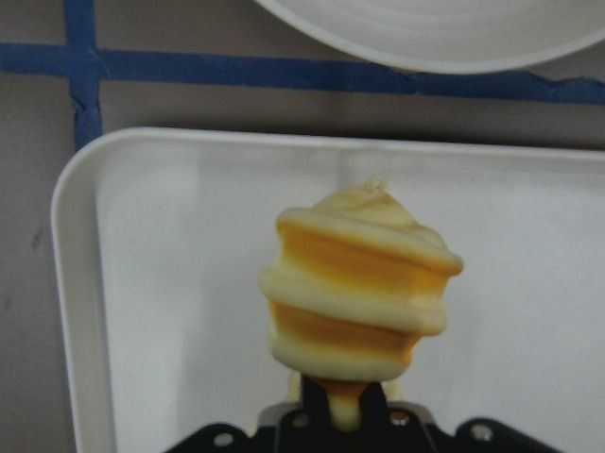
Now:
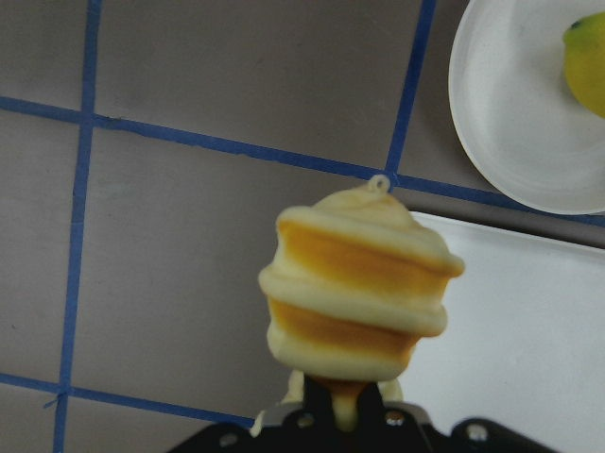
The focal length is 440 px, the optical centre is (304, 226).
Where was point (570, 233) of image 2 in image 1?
[515, 129]
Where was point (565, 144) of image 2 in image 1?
out of view
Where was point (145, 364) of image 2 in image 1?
out of view
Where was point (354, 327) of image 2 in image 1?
moved
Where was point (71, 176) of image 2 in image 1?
out of view
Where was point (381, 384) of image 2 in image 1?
on the gripper
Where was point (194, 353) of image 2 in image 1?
out of view
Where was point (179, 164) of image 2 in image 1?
out of view
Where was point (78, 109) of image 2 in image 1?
out of view
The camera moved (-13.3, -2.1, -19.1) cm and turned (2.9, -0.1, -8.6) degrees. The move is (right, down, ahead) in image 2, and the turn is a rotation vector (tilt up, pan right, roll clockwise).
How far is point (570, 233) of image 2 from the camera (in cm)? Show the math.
In image 1: (515, 129)
Lens distortion: small
Corrected for the turn = (515, 129) rotated by (-2.9, 0.1, 8.6) degrees = (525, 184)
Shift in y = 184 - 233 = -49 px
Pixels from centre = 184 - 226 = -42 px
Depth = (focal length * move down - pixels from centre * move ahead) / shift = (440 * (-2.1) - (-42) * (-19.1)) / (-49) = (-924 - 802.2) / (-49) = -1726.2 / (-49) = 35.2 cm
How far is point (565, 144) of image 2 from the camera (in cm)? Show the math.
In image 1: out of view, so can't triangulate
Estimated depth ~ 33.3 cm
